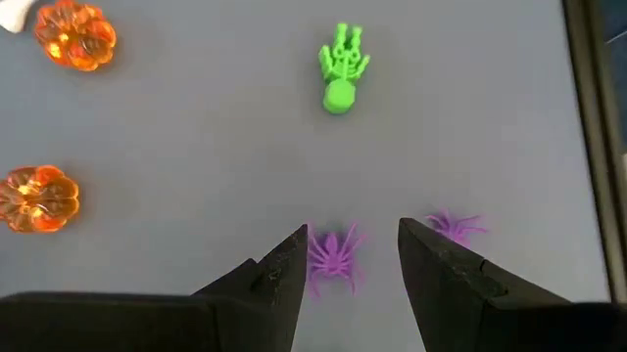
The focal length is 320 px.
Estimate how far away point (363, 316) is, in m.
0.135
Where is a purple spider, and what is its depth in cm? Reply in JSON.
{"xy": [454, 228], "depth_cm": 14.4}
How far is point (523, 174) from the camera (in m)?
0.153
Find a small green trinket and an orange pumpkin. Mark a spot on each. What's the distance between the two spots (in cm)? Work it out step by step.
Small green trinket: at (343, 63), depth ≈ 12.6 cm
Orange pumpkin: at (74, 33), depth ≈ 11.1 cm
Offset in the image plane ≈ 9.6 cm
Depth offset = 12.6 - 11.1 = 1.5 cm
Straight-line distance = √(offset in the image plane² + depth offset²) = √(9.6² + 1.5²) = 9.7 cm
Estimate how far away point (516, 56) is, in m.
0.155
